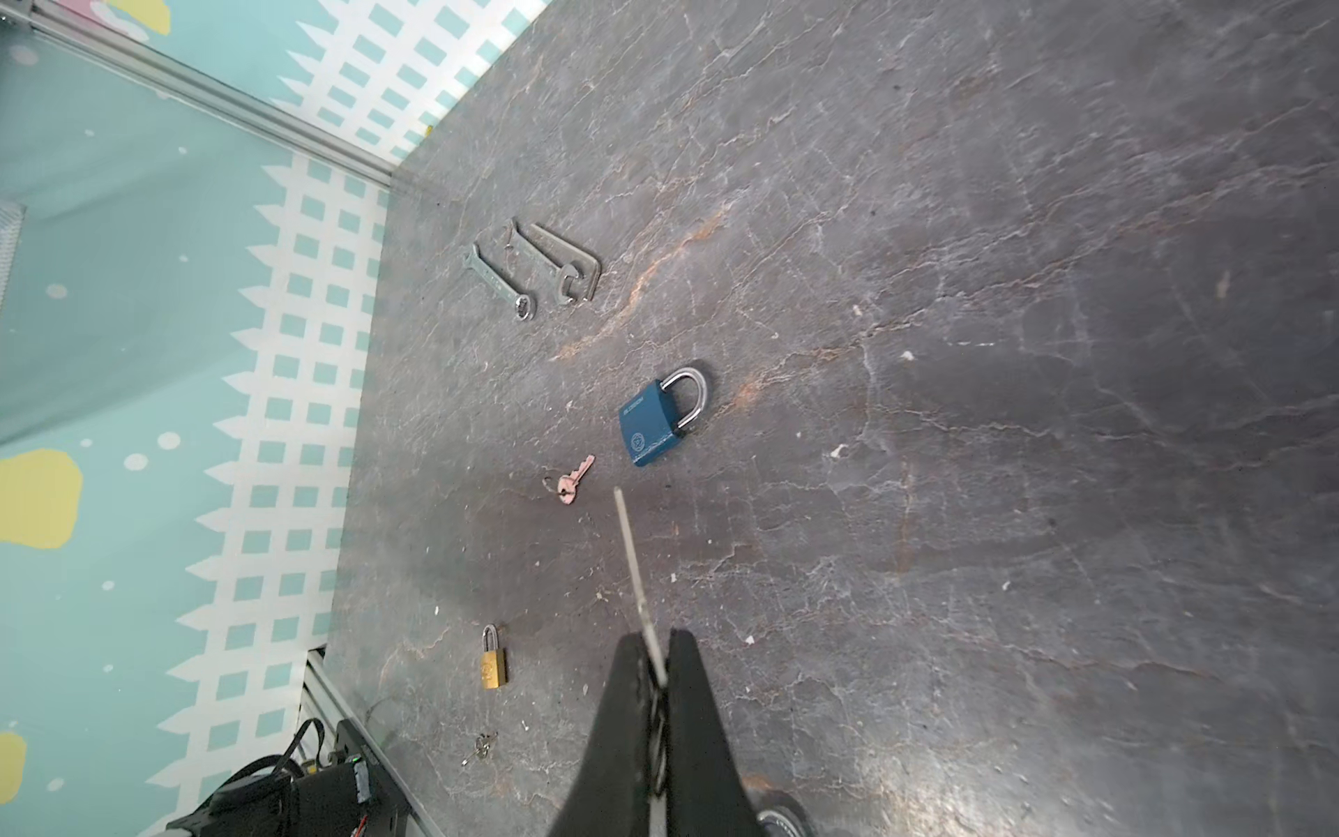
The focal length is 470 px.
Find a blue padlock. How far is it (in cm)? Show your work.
Position in the image: (653, 425)
Edges: (644, 389), (679, 432)
Apparent size = sqrt((679 - 644)^2 + (432 - 389)^2) = 55 px
Actual size: about 3.2 cm
Depth = focal length * actual size / apparent size = 470 * 3.2 / 55 = 27.3 cm
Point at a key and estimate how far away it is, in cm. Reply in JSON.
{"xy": [569, 480], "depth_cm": 33.3}
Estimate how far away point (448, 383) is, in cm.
50.0
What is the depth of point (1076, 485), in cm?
15.4
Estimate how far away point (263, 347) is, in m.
0.69
